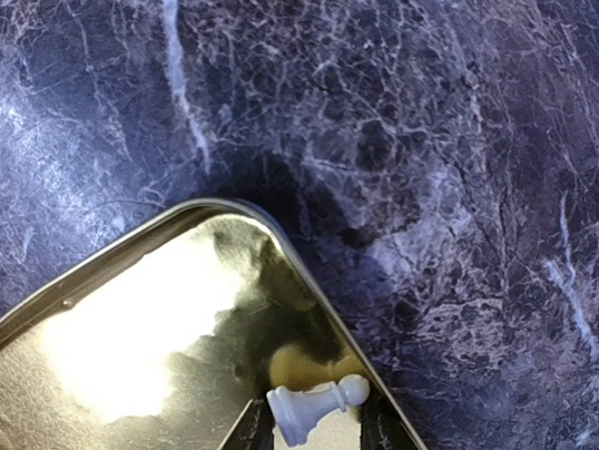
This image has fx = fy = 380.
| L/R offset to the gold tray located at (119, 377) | 2.1 inches left |
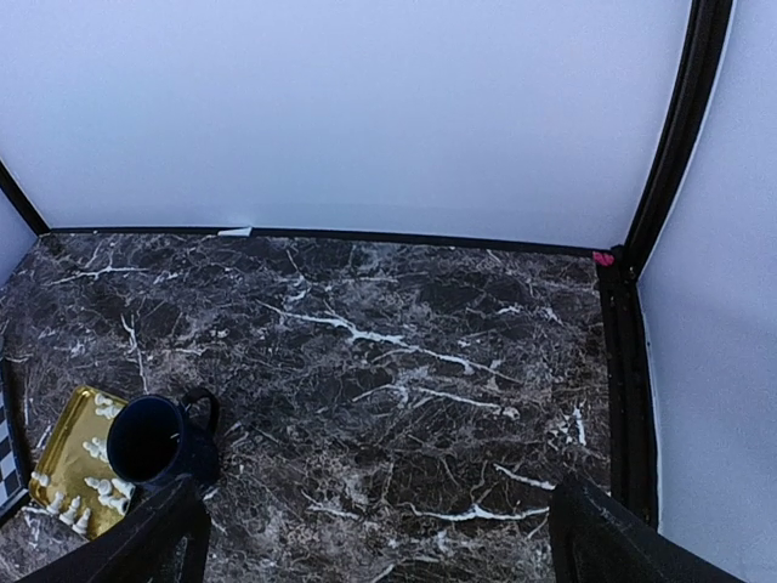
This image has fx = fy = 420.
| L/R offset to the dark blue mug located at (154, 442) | 9.3 inches left |
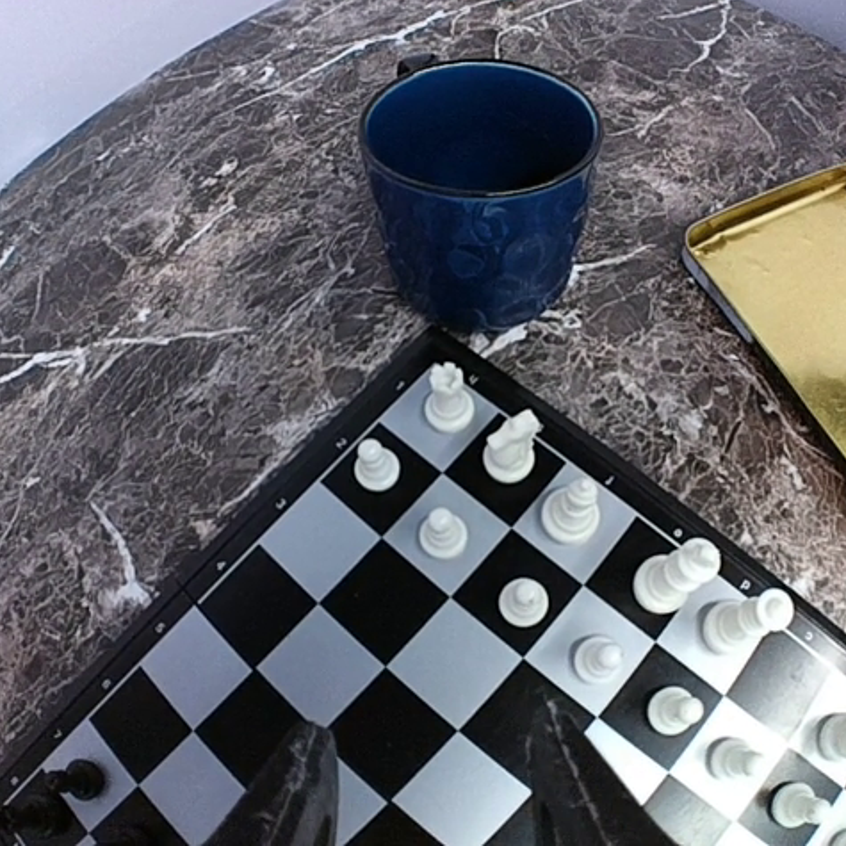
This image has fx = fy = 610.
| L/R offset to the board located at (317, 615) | 1.5 inches left |
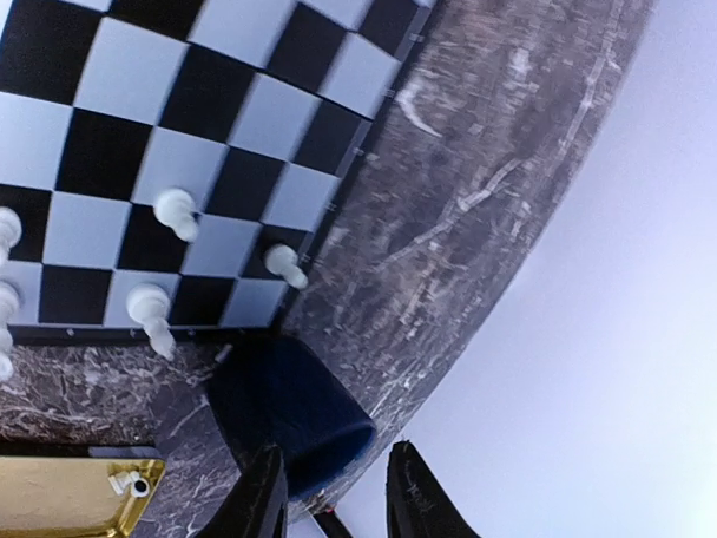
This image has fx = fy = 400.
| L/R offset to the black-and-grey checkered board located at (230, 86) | 1.6 inches left |
